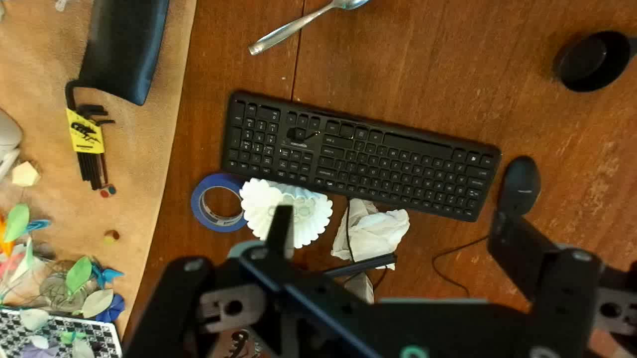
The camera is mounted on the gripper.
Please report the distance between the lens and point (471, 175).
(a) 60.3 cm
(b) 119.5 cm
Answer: (a)
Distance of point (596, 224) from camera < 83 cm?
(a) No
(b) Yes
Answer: (b)
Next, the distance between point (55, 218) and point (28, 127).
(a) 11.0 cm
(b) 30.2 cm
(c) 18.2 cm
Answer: (c)
